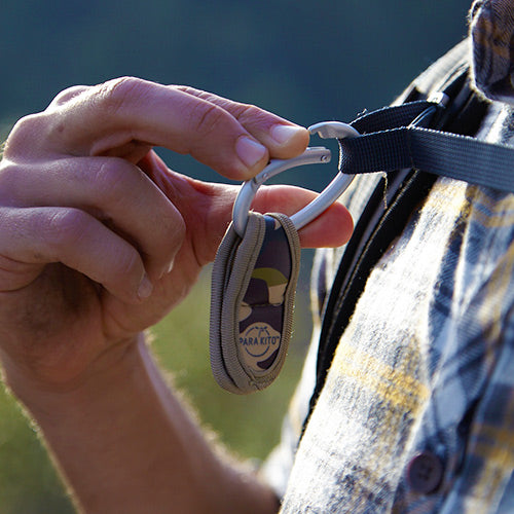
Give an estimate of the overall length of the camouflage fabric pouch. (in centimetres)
~6.1 centimetres
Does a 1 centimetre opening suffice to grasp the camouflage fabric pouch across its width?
no
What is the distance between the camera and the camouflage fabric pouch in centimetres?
~33.2 centimetres
